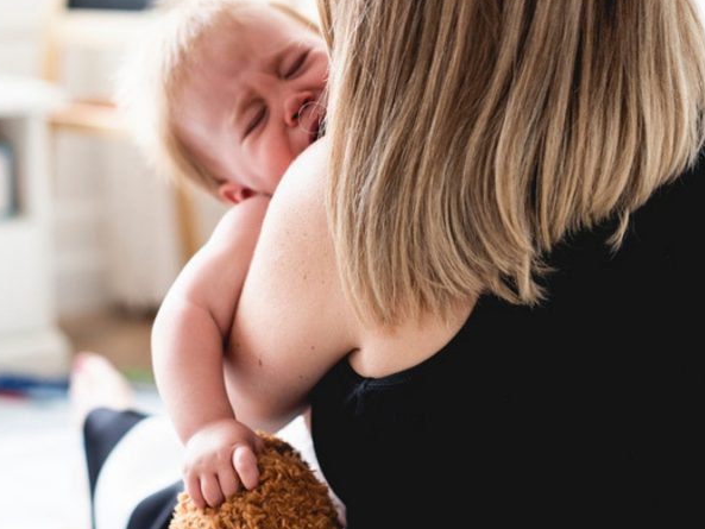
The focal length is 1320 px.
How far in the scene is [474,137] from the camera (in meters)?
0.86

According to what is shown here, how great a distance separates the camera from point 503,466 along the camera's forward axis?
3.10 feet

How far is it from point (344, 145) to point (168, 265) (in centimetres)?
209

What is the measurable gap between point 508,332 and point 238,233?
321 millimetres

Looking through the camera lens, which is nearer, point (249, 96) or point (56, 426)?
point (249, 96)

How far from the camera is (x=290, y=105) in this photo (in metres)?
1.22

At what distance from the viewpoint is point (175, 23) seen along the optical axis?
128 centimetres

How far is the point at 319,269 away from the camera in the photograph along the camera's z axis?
93 centimetres

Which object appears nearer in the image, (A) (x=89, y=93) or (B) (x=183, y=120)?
(B) (x=183, y=120)

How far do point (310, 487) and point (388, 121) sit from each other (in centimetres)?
32

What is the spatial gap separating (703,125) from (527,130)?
0.14m

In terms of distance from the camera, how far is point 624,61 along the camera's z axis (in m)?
0.88

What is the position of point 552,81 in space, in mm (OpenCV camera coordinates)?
(131, -120, 869)

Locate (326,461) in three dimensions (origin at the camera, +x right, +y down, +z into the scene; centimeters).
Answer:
(-2, 15, 101)

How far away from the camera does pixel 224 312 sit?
1.09 metres

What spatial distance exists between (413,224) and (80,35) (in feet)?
6.40

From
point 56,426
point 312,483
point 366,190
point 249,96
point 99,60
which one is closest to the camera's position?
point 366,190

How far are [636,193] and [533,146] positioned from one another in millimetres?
79

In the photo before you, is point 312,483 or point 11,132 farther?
point 11,132

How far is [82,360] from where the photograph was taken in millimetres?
1886

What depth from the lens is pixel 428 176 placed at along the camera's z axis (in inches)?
34.2

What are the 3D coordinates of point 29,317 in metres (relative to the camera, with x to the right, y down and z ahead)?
(-0.62, 0.10, 2.52)

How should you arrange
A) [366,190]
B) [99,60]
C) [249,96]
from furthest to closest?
[99,60] → [249,96] → [366,190]
